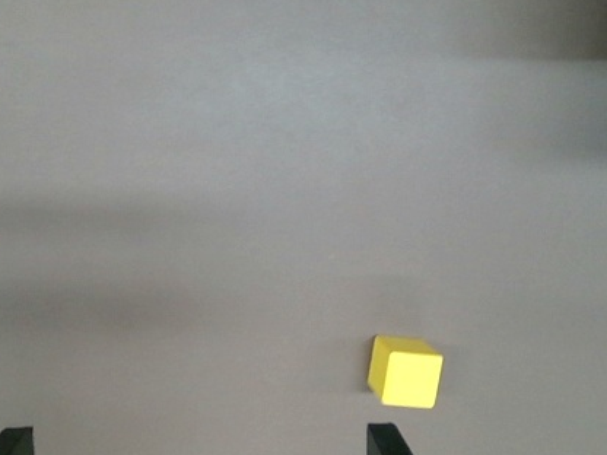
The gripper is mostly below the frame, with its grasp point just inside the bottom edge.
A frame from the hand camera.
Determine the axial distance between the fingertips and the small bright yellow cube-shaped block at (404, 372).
Approx. 13.1 inches.
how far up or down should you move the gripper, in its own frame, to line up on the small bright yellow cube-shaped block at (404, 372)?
Down by 4.3 inches.
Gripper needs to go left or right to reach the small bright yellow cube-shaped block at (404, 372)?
Right.
